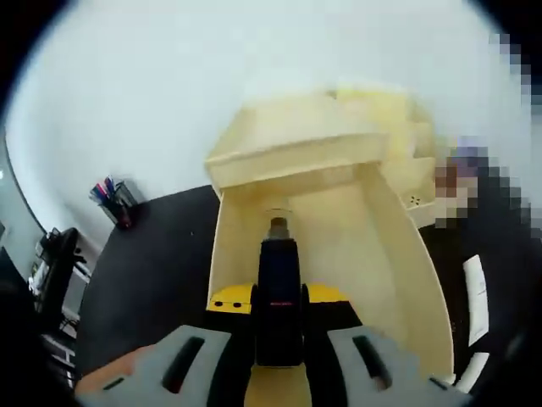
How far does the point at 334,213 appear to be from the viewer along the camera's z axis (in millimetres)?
163

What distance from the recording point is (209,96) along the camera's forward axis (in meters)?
0.253

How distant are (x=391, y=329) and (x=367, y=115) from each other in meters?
0.255

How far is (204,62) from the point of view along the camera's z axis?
20.8cm

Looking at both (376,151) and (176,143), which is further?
(176,143)

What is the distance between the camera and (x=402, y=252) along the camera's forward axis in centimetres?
9.9

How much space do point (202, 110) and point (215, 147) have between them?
199 mm

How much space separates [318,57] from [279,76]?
0.076m

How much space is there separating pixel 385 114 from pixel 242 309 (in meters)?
0.286

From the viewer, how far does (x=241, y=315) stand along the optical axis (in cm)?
7.3

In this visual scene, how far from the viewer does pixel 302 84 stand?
247 millimetres

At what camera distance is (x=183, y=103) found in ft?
0.838

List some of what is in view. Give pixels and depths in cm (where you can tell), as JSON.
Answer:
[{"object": "open pale wooden drawer", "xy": [398, 254], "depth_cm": 10.5}, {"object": "pen cup", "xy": [114, 202]}, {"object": "dark cosmetic bottle", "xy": [278, 271], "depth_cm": 10.3}]

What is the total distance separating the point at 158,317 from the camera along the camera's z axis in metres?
0.173

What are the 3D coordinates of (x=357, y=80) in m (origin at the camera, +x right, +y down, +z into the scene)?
(0.146, -0.217, 0.234)

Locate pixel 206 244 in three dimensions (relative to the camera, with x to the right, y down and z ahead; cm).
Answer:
(-10.5, 6.2, 25.7)

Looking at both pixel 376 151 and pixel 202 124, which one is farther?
pixel 202 124

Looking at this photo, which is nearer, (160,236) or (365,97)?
(365,97)
